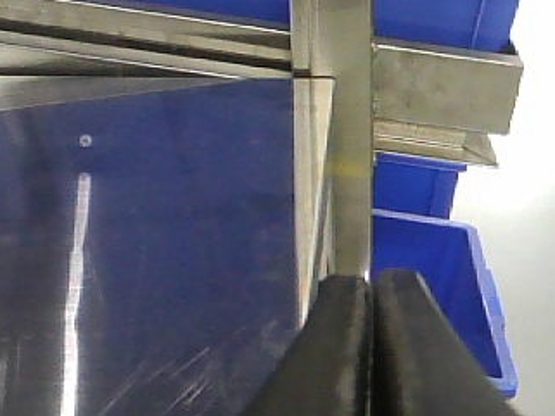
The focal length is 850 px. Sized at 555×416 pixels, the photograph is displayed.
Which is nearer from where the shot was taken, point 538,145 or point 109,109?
point 109,109

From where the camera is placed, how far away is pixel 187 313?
1.308 ft

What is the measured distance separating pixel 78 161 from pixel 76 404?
8.90 inches

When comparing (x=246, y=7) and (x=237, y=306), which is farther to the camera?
(x=246, y=7)

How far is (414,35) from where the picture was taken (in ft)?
2.438

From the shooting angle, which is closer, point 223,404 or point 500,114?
point 223,404

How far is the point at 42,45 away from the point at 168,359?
1.353 feet

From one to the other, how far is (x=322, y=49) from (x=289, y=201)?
210 millimetres

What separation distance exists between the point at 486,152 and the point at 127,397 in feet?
1.678

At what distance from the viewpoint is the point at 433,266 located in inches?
49.58

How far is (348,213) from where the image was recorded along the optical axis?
724 mm

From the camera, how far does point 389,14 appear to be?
736 mm

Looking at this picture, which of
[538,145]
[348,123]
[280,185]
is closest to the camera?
[280,185]

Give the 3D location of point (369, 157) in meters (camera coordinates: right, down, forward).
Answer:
(0.074, -0.041, 0.699)

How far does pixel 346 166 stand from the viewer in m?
0.704

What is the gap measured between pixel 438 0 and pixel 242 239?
372mm

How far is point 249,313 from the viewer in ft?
1.303

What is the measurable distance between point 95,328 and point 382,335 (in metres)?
0.307

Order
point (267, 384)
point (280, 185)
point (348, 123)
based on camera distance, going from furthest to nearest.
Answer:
point (348, 123) → point (280, 185) → point (267, 384)

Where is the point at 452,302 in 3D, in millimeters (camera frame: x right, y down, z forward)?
(245, 135, 1205)

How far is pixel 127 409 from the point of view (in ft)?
1.137

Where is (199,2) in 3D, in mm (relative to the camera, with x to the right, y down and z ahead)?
(-69, -180, 746)

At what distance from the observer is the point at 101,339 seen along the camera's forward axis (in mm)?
385
